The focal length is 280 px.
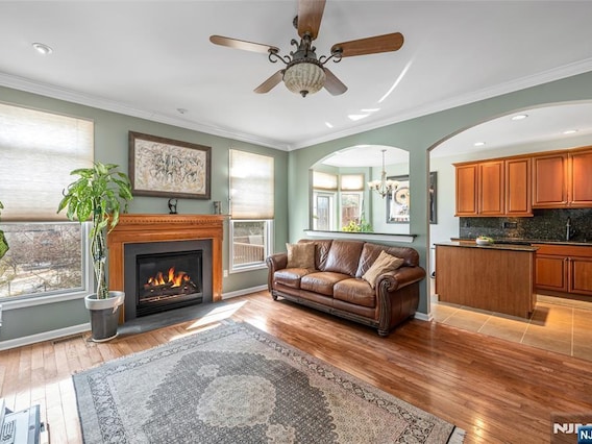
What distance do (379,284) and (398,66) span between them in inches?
88.0

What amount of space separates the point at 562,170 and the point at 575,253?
4.64 feet

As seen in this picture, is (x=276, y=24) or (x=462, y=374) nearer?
(x=276, y=24)

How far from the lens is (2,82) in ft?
8.93

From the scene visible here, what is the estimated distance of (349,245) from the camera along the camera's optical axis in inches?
176

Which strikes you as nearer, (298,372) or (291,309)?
(298,372)

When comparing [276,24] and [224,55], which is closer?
[276,24]

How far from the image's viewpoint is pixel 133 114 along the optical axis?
3.62 m

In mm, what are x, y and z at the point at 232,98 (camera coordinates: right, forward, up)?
(-770, 3366, 1495)

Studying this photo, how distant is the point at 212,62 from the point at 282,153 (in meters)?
3.05

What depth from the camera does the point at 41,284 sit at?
119 inches

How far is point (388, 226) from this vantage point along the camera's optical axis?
749cm

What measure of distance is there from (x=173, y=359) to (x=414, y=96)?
3.85m

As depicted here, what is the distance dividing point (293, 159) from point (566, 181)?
15.4 ft

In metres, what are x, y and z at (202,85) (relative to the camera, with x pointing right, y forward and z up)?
(-1.03, 3.04, 1.49)

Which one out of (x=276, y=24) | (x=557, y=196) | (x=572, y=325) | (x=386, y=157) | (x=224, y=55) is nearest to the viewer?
(x=276, y=24)

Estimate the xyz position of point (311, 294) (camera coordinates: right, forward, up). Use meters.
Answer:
(0.20, 3.94, -1.01)

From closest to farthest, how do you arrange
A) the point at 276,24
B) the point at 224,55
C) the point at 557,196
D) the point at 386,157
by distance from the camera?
the point at 276,24 → the point at 224,55 → the point at 557,196 → the point at 386,157

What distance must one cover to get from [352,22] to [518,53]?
1.60 metres

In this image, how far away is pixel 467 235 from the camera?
622 centimetres

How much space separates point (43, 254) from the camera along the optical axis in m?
3.05

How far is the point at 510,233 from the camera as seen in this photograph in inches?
227

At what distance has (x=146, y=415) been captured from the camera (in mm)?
1883
